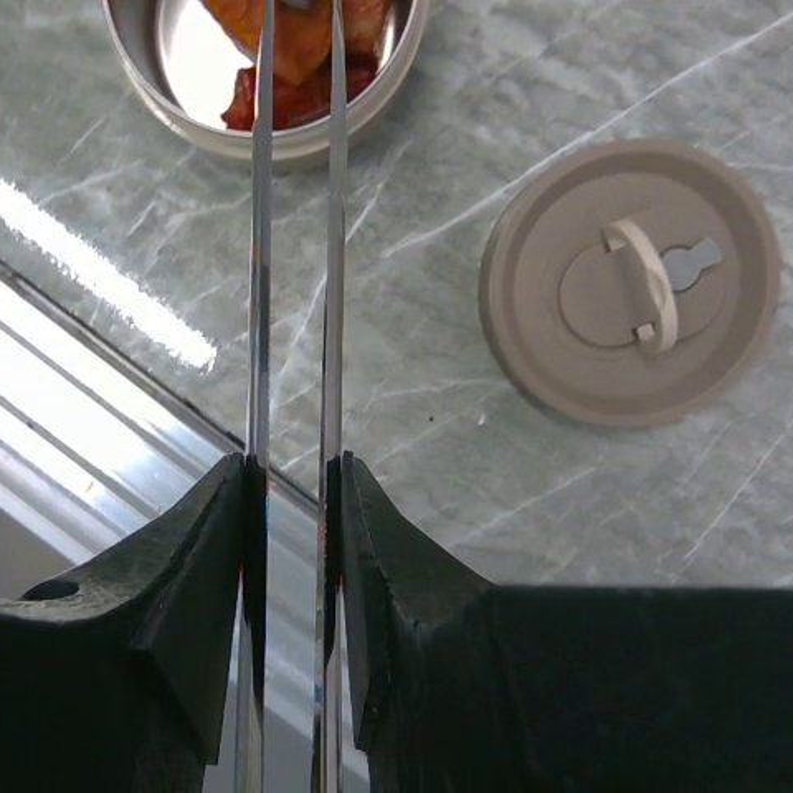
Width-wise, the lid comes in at 12 cm.
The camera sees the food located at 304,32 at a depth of 24 cm.
